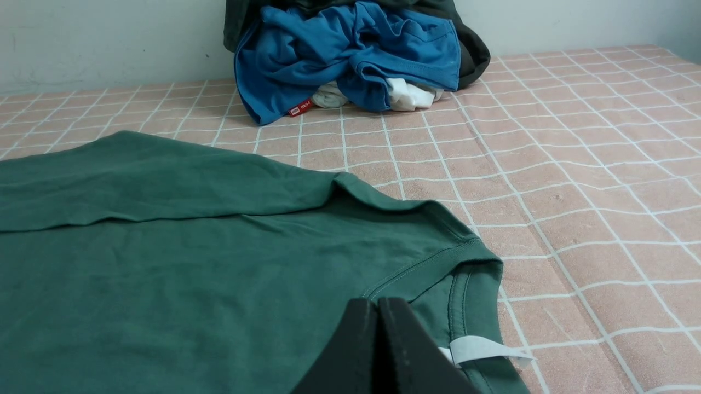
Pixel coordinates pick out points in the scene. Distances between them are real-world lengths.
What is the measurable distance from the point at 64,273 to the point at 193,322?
125mm

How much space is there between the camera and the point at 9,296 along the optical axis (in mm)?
359

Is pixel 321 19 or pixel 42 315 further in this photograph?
pixel 321 19

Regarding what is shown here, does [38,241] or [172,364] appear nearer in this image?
[172,364]

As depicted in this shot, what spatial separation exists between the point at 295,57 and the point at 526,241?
0.337 metres

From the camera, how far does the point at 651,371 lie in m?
0.279

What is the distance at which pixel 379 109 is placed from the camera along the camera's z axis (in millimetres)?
584

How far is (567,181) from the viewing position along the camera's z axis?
1.472 ft

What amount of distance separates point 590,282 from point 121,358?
0.309 meters

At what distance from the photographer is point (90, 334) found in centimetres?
32.5

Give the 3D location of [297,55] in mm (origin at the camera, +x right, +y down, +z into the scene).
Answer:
(-73, -172, 569)

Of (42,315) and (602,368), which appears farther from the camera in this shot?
(42,315)

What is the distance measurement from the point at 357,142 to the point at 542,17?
0.391 meters

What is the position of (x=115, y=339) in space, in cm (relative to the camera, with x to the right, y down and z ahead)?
(-15.7, 8.6, 32.0)

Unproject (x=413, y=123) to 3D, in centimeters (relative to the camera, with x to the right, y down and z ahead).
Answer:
(6.0, -9.4, 56.7)

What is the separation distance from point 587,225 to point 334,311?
214 mm

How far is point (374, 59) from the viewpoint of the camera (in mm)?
581

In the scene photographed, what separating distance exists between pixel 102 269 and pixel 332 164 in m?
0.225

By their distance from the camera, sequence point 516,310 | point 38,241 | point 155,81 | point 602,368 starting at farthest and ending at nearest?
1. point 155,81
2. point 38,241
3. point 516,310
4. point 602,368

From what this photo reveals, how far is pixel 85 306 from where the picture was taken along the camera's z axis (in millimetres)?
347

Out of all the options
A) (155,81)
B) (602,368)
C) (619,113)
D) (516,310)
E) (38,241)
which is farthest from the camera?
(155,81)

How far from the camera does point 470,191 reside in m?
0.445

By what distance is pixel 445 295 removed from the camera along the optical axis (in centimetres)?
33.6
